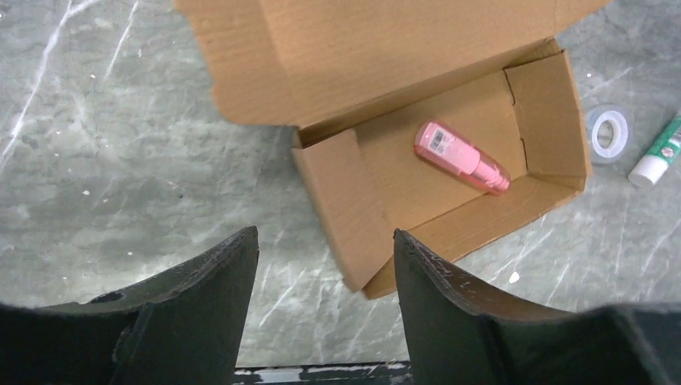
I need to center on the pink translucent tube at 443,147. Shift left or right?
Going by the photo, right.
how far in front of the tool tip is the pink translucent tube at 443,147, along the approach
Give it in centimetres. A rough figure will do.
I'd say 10 cm.
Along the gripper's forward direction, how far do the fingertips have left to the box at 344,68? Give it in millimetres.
About 86 mm.
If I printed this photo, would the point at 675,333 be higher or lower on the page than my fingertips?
In the photo, the point at 675,333 appears lower than the fingertips.
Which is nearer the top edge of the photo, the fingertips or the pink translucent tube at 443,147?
The pink translucent tube at 443,147 is closer to the top edge than the fingertips.
